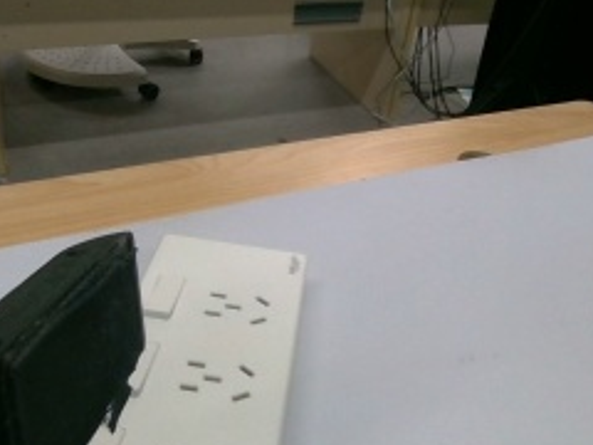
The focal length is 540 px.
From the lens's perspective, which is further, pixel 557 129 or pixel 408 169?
pixel 557 129

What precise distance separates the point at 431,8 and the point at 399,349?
60.11 inches

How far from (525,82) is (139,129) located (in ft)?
3.750

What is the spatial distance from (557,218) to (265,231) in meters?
0.228

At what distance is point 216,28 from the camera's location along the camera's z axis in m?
1.426

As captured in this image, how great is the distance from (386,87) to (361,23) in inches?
11.42

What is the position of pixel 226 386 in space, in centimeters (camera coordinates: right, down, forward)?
(-3.1, 7.4, 24.2)

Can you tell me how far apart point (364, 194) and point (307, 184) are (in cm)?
6.0

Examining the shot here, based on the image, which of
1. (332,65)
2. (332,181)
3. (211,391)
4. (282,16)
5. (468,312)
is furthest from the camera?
(332,65)

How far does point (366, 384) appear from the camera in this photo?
0.278 meters

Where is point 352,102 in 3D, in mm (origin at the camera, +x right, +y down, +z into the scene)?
(205, -438, 1954)

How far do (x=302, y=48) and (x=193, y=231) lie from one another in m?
2.104

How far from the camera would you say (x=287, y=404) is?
26.6 centimetres

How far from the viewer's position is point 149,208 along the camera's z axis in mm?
407

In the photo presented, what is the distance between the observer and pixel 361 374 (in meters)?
0.283

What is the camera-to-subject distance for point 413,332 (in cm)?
30.8

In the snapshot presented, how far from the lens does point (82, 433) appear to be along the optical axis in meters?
0.074

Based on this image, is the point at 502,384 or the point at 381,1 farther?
the point at 381,1

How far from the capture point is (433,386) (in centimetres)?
28.0

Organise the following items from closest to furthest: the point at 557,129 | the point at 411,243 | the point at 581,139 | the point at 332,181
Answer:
the point at 411,243
the point at 332,181
the point at 581,139
the point at 557,129

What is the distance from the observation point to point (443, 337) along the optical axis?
30.6 centimetres

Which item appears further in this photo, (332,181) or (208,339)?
(332,181)

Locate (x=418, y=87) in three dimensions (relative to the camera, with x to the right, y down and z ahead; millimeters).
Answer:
(424, -466, 1840)
